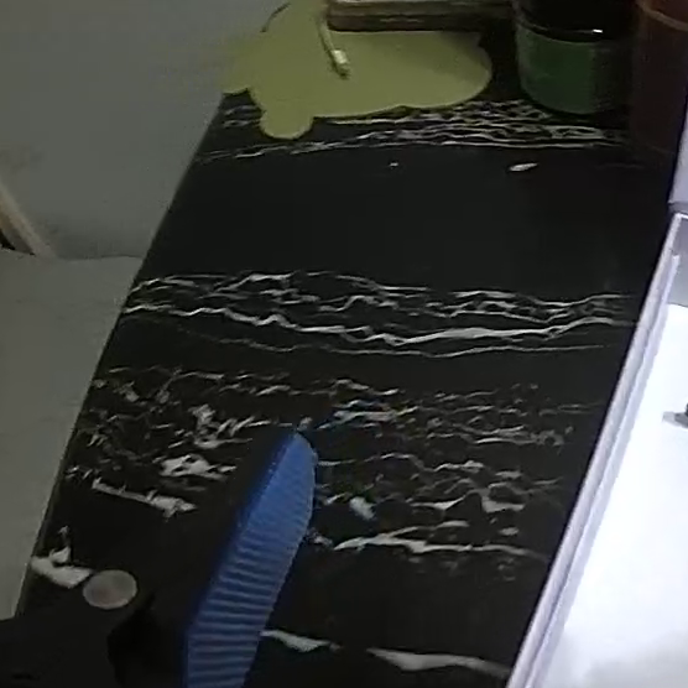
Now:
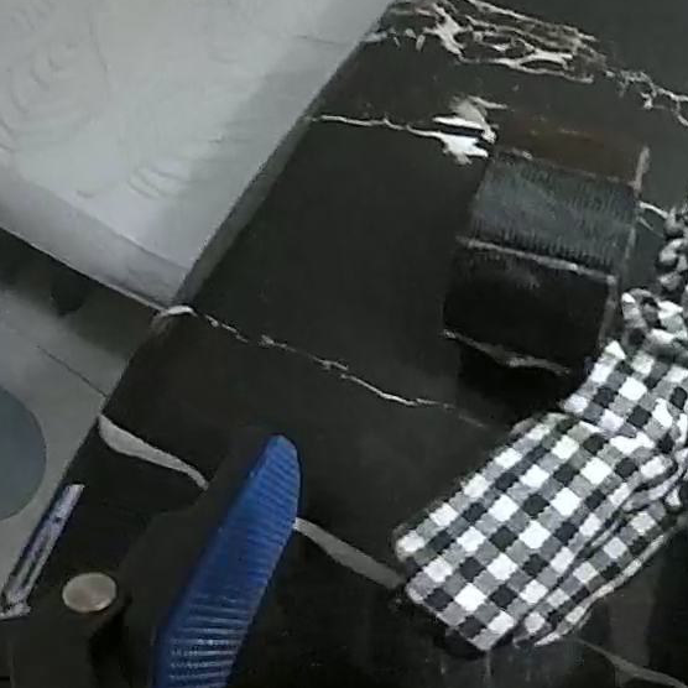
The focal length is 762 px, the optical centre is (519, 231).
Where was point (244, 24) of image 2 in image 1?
[25, 475]
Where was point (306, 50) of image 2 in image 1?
hidden
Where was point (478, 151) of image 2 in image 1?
out of view
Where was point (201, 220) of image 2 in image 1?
hidden
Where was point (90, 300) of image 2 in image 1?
hidden
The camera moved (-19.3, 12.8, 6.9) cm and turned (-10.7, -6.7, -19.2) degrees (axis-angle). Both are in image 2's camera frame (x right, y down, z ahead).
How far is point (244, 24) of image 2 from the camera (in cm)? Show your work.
Match in image 1: (25, 475)
Lens distortion: too large to triangulate
Depth by eye ≈ 56.4 cm
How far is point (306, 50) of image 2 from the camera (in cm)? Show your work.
Match in image 1: hidden, so can't triangulate
Depth by eye ≈ 55.7 cm
